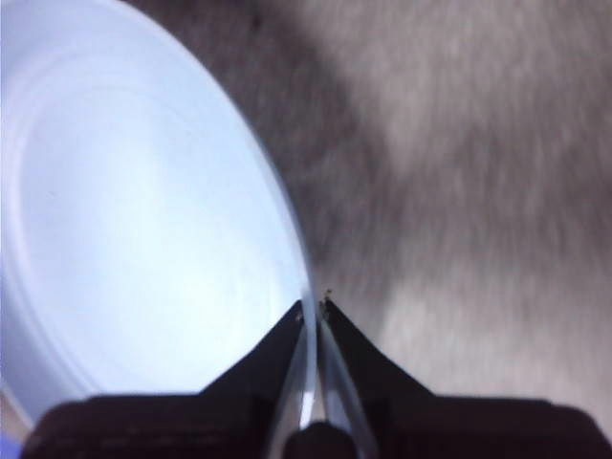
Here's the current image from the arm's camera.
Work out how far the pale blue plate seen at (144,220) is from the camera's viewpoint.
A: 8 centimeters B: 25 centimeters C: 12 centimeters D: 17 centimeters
D

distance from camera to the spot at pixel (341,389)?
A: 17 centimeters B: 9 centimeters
B

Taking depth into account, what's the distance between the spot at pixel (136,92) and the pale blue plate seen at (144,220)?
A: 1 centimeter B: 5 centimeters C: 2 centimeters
B

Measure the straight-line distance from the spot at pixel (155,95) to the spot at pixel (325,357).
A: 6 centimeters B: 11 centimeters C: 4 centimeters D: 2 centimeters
B

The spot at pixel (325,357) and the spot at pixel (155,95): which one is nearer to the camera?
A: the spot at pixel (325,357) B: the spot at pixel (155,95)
A

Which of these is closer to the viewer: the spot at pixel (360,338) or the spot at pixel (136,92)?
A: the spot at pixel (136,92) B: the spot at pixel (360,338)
B

